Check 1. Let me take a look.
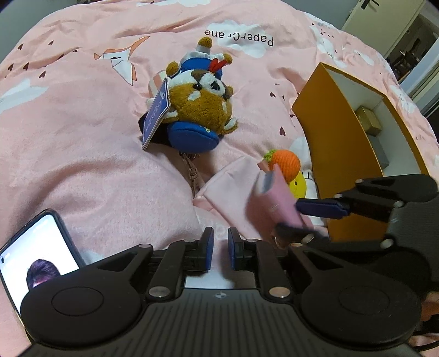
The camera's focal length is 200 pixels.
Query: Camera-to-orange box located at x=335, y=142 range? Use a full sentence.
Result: Looking through the camera, the orange box located at x=335, y=142 is about 24.4cm away.
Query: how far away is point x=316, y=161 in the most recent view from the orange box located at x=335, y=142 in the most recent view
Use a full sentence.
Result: The segment joining the orange box located at x=335, y=142 in the most recent view and point x=316, y=161 in the most recent view has a length of 4.8cm.
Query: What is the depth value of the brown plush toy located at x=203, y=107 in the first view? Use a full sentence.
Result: The brown plush toy located at x=203, y=107 in the first view sits 15.9cm from the camera.
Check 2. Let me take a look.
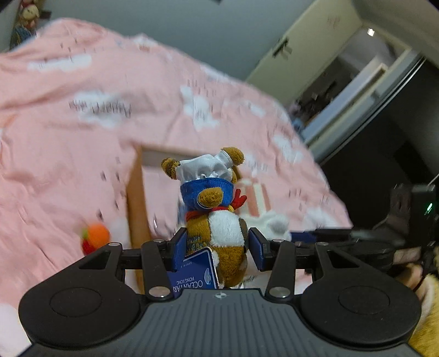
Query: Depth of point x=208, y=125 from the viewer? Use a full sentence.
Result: The photo places point x=208, y=125 at a depth of 67.9cm.
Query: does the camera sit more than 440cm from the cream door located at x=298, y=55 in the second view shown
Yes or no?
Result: no
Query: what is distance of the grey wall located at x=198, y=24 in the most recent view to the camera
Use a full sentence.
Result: The distance between the camera and the grey wall located at x=198, y=24 in the most recent view comes out to 148.6cm.
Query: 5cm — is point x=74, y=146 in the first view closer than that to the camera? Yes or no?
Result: no
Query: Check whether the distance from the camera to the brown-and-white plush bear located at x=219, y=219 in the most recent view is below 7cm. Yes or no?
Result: no
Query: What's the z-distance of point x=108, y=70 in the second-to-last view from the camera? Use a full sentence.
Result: The scene depth at point x=108, y=70 in the second-to-last view is 24.4cm.
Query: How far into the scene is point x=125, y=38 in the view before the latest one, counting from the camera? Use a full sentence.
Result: The scene depth at point x=125, y=38 in the view before the latest one is 29.4cm.
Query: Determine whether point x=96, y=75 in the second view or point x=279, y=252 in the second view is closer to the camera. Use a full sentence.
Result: Between point x=96, y=75 in the second view and point x=279, y=252 in the second view, the one more in the foreground is point x=279, y=252 in the second view.
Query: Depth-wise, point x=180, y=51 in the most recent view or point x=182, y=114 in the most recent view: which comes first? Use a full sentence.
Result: Measured from the camera, the closer of point x=180, y=51 in the most recent view and point x=182, y=114 in the most recent view is point x=182, y=114 in the most recent view.
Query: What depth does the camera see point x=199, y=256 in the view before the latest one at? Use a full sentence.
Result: Point x=199, y=256 in the view before the latest one has a depth from the camera of 10.1cm.
